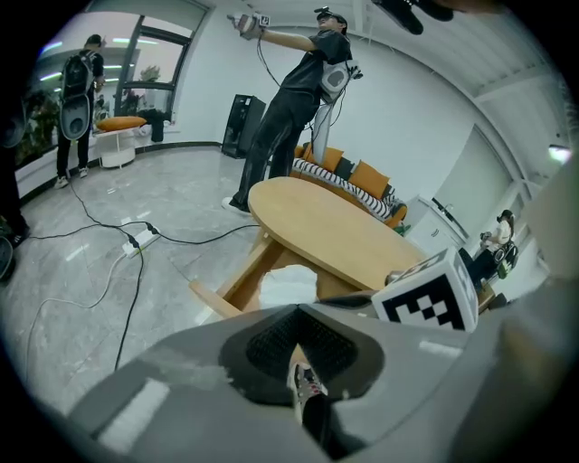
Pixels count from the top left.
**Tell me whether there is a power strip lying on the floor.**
Yes, a white power strip is lying on the floor.

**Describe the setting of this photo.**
It is an indoor room with white walls, a shiny grey floor, large windows and a light wooden table.

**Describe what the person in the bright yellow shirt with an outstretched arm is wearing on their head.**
The person with the outstretched arm is wearing a dark shirt, not a bright yellow one, and has a dark cap with a device on it.

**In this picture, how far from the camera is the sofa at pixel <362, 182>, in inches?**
65.1

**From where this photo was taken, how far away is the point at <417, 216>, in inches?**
57.3

